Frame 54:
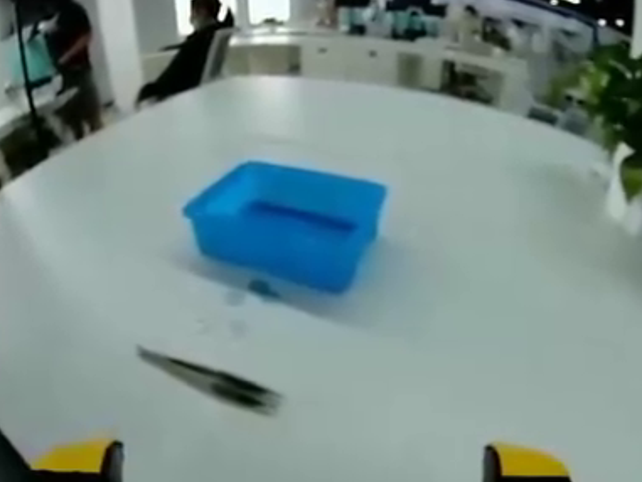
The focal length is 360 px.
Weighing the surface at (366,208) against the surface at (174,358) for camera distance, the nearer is the surface at (174,358).
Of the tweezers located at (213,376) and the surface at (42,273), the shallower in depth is the tweezers located at (213,376).
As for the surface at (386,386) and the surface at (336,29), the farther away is the surface at (336,29).
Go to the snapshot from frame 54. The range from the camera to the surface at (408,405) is 222 mm.
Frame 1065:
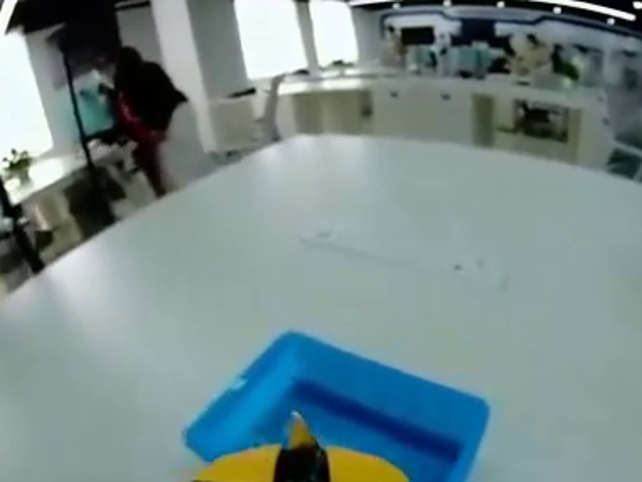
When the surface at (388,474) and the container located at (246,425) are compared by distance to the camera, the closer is the surface at (388,474).
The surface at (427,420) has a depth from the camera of 226 mm.
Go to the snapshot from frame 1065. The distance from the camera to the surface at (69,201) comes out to 2211 mm.
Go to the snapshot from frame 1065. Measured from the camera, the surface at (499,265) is 408 mm away.
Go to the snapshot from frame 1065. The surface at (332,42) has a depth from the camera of 5311 mm.
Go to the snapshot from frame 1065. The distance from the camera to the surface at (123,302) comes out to 432 mm.
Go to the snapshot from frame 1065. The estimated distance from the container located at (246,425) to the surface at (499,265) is 344 mm.
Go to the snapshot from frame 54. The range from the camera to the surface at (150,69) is 3115 mm.
